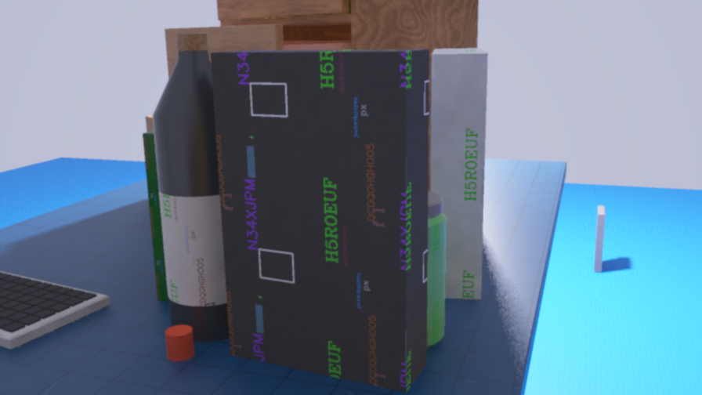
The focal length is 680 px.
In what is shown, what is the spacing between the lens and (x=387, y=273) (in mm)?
584

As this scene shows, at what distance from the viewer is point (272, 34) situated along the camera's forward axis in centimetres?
94.1

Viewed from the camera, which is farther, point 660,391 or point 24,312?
point 660,391

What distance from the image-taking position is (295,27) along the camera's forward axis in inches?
57.41

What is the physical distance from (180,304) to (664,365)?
2088mm

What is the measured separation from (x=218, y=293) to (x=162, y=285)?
143 millimetres

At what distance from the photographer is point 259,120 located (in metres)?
0.604

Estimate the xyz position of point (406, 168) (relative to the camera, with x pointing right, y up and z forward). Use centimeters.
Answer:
(4.5, 2.4, 55.5)

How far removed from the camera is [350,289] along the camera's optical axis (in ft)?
1.980

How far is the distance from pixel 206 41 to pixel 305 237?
0.227m

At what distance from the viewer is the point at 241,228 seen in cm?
63.9

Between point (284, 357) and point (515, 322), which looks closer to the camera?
point (284, 357)

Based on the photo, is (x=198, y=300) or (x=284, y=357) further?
(x=198, y=300)

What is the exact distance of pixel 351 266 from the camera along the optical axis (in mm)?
598

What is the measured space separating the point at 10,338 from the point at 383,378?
15.22 inches

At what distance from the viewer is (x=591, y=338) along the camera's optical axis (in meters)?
2.532

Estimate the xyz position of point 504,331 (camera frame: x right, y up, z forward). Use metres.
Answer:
(0.162, -0.141, 0.723)
